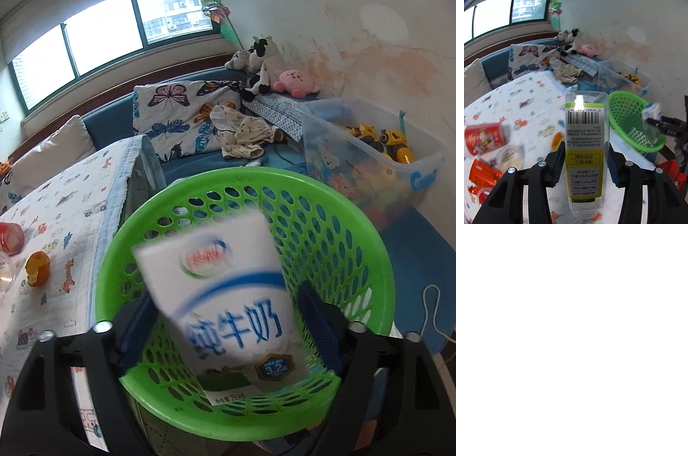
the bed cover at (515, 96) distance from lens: 13.7 inches
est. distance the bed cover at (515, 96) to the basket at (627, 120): 20.0 inches
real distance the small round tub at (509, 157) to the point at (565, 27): 63.4 inches
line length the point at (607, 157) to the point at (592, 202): 2.2 inches
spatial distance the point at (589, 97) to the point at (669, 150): 51.7 inches
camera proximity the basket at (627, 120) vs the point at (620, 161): the point at (620, 161)
